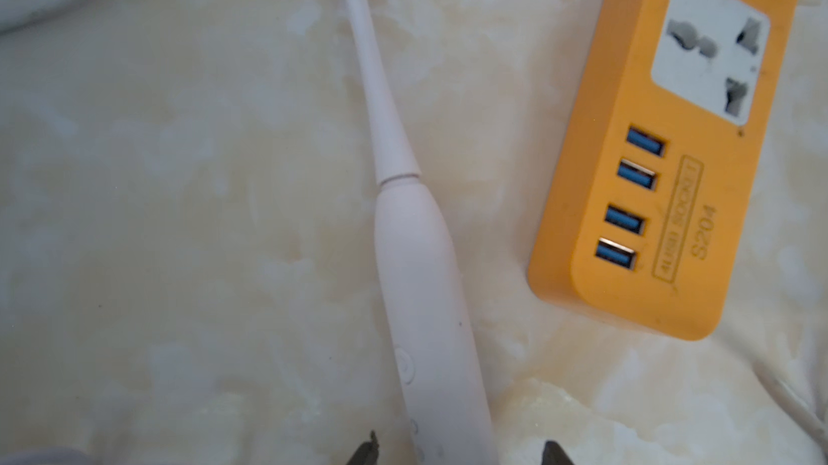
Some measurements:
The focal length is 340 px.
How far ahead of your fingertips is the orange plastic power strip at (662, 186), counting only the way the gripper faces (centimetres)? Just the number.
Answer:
2.9
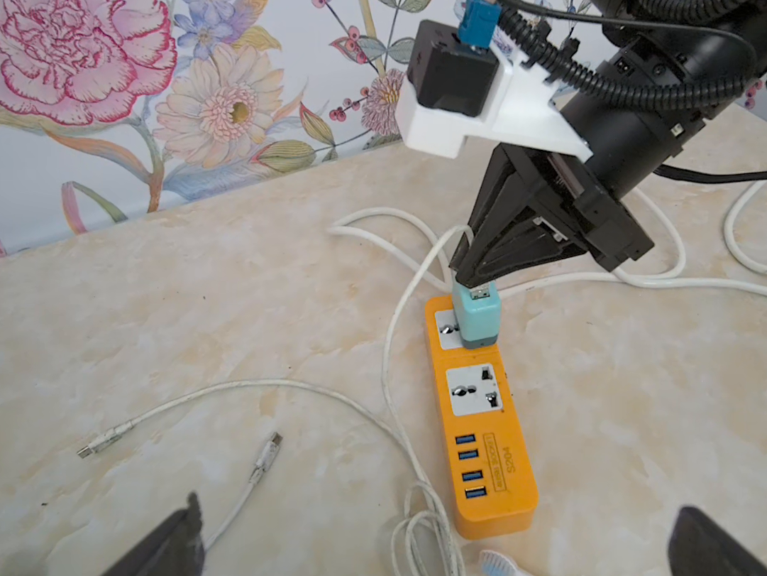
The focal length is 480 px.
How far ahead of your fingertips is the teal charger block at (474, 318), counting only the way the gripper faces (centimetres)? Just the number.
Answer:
20.8
